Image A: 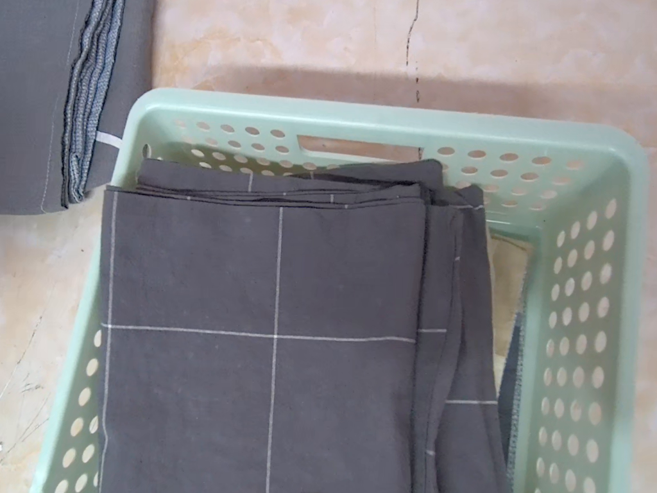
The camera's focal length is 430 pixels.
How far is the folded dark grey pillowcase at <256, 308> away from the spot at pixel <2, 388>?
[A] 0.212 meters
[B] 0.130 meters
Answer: [A]
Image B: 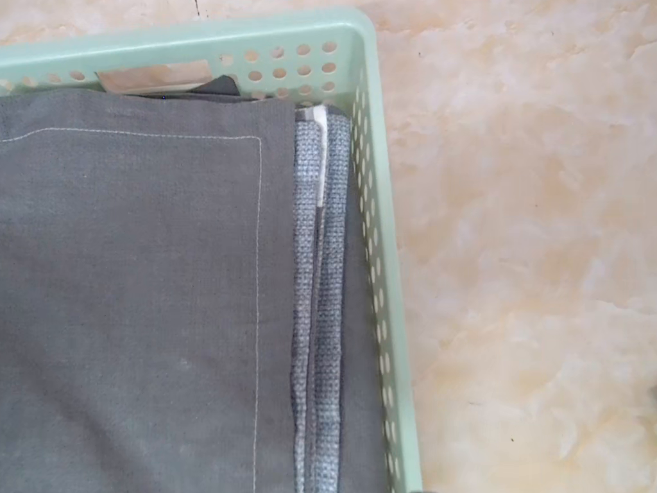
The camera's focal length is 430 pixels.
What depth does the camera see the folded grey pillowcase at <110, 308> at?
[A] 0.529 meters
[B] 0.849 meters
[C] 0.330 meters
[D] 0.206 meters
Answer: [D]
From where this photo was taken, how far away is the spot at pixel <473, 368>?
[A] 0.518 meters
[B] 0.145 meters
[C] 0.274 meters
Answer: [C]
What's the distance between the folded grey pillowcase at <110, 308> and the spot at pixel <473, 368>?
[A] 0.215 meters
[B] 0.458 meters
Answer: [A]
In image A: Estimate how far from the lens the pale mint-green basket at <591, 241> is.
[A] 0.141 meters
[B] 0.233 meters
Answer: [B]
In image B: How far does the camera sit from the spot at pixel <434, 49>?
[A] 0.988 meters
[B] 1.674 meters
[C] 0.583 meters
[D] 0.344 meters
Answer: [D]
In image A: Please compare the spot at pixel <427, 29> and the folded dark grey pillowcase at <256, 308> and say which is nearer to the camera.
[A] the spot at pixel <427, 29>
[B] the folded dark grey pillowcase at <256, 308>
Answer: [B]
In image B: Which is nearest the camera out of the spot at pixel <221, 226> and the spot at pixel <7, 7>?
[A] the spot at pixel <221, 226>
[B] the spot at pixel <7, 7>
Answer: [A]
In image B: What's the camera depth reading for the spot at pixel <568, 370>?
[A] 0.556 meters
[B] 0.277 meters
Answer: [B]
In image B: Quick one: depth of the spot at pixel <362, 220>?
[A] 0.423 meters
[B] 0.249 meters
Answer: [B]
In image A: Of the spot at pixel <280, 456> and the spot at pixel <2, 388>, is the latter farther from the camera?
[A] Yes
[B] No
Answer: [A]
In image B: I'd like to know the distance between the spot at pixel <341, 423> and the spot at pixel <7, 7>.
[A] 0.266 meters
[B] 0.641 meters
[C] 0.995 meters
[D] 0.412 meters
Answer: [D]
